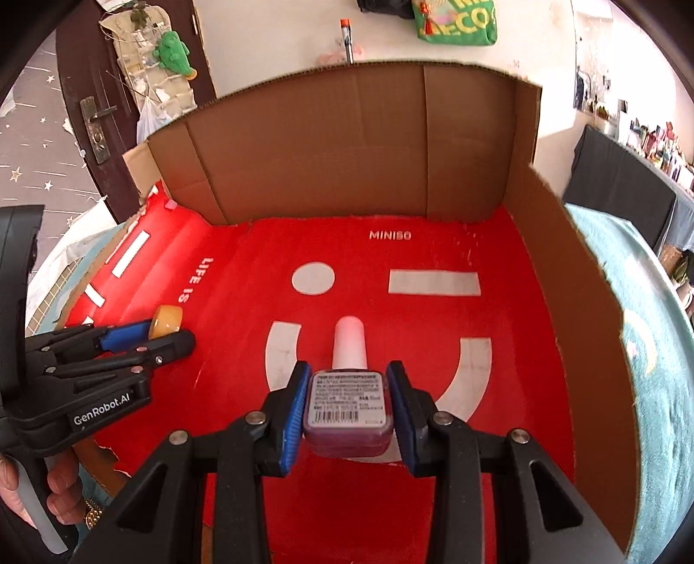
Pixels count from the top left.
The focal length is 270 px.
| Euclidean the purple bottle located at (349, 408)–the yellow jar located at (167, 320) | 150mm. |
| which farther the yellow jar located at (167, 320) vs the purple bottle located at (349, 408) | The yellow jar. |
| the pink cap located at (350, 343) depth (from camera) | 130mm. |
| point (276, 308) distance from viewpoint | 181mm. |
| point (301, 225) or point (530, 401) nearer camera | Point (530, 401). |
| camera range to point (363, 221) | 230mm. |
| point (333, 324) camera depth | 168mm. |
